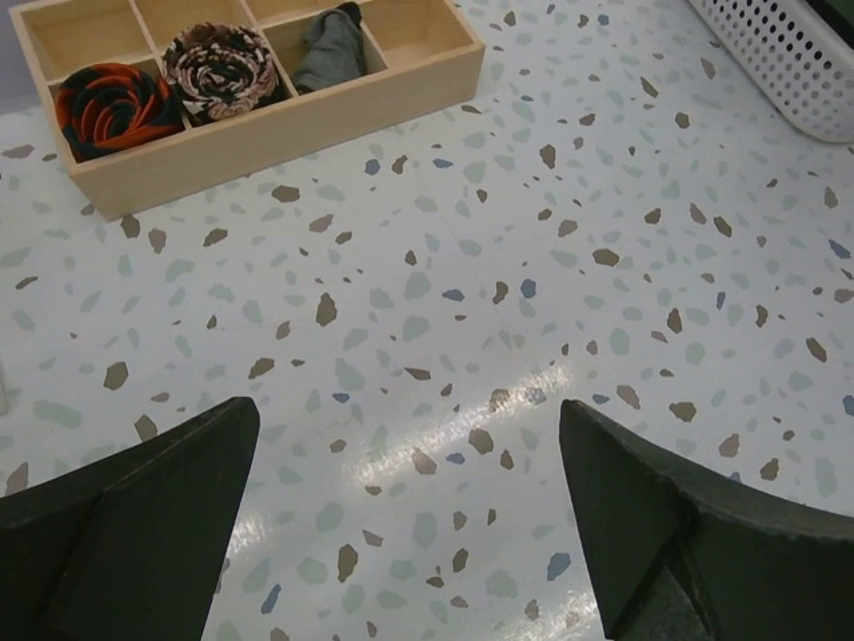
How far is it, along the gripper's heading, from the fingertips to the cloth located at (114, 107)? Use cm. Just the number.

27.2

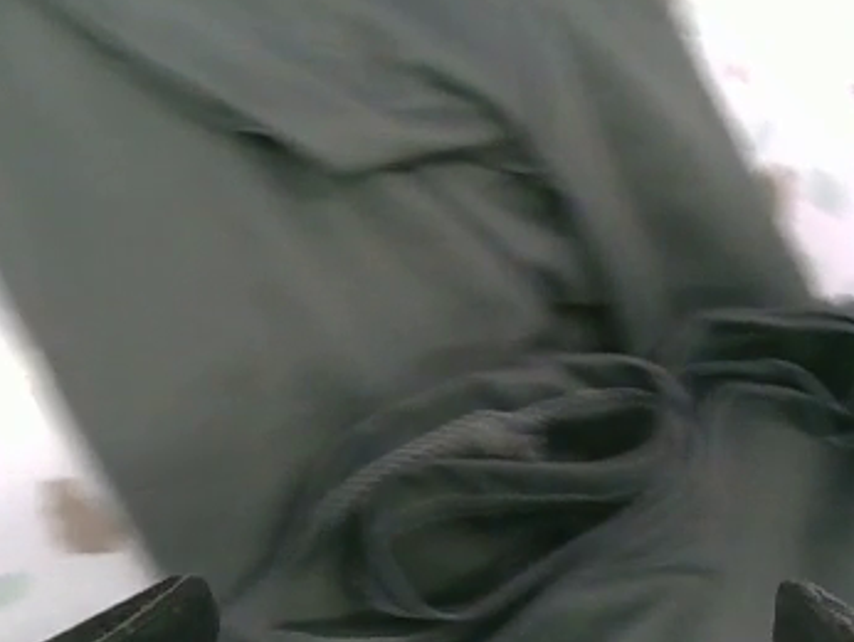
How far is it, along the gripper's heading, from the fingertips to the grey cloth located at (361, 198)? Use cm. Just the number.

13.1

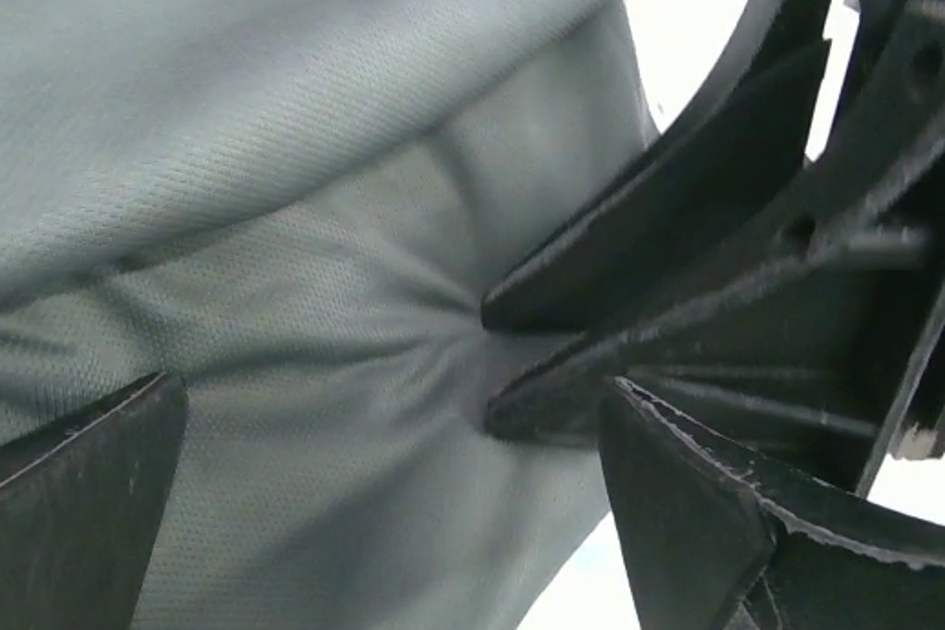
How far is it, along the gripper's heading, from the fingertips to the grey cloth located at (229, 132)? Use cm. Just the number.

2.7

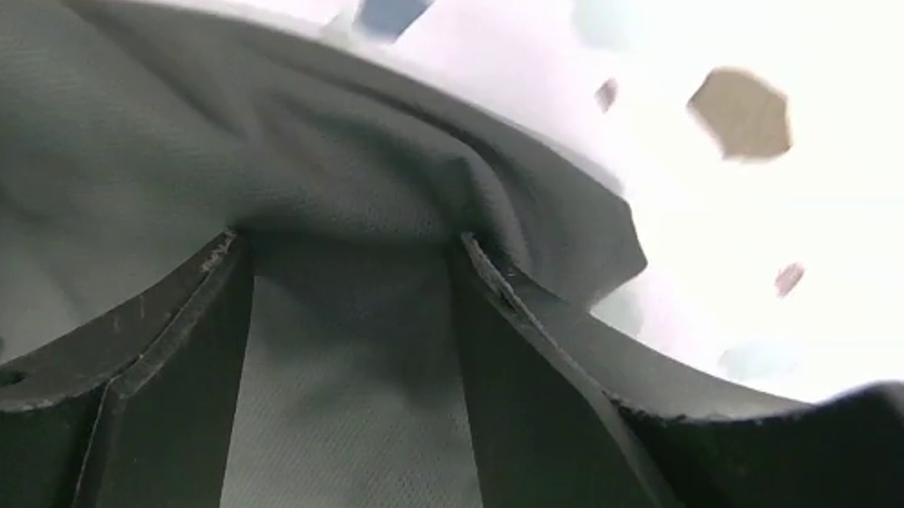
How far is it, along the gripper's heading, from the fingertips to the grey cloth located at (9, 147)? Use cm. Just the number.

2.3

